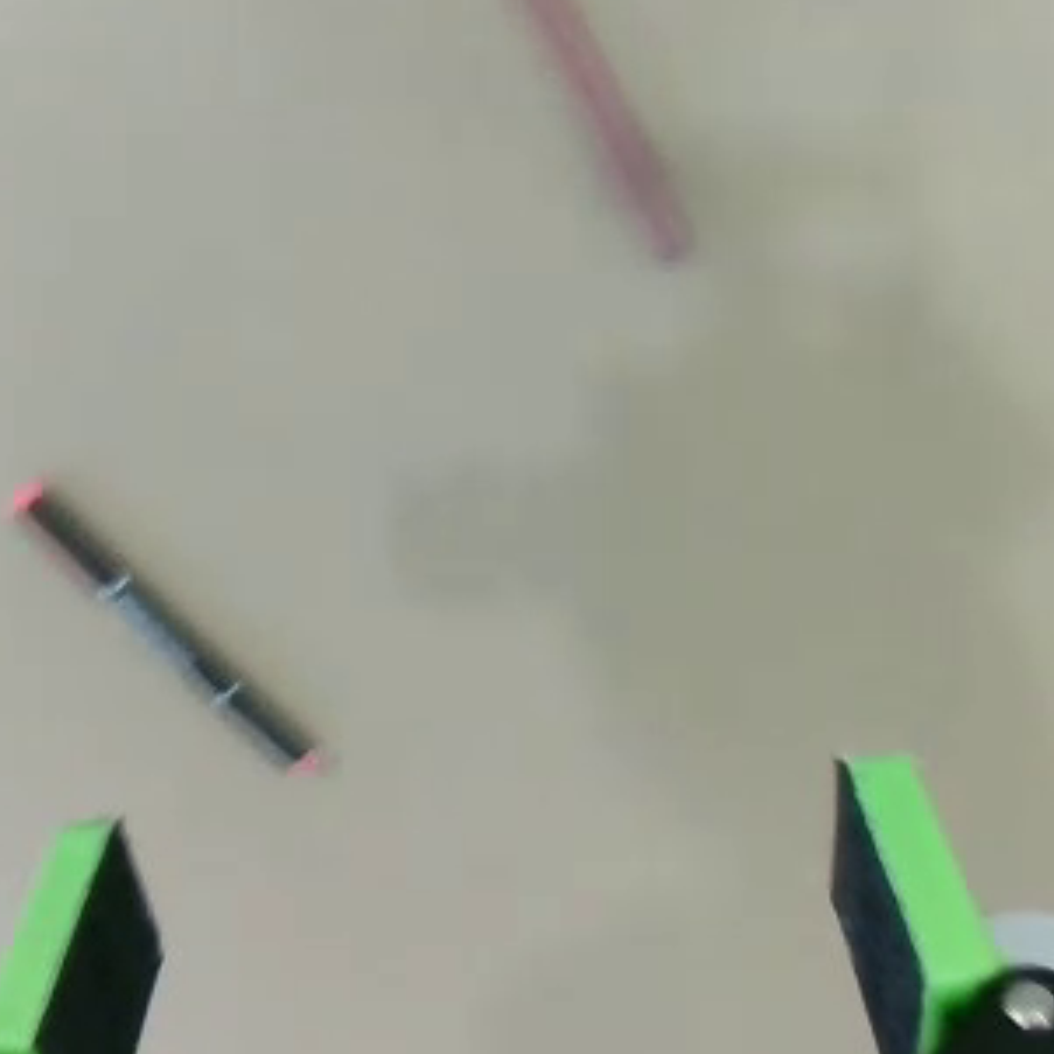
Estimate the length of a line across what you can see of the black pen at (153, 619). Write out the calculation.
Real size: about 14.1 cm
Opposite edges: (20, 490), (312, 772)
Size in the image = sqrt((312 - 20)^2 + (772 - 490)^2) = 406 px
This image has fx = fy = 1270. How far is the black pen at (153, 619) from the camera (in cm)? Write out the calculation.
Distance = focal length * real size / size in the image = 1270 * 14.1 / 406 = 44.1 cm
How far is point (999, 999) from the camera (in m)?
0.100
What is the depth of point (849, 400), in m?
0.366
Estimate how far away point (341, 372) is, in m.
0.402
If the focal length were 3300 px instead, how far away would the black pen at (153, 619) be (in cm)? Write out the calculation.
Distance = focal length * real size / size in the image = 3300 * 14.1 / 406 = 114.6 cm
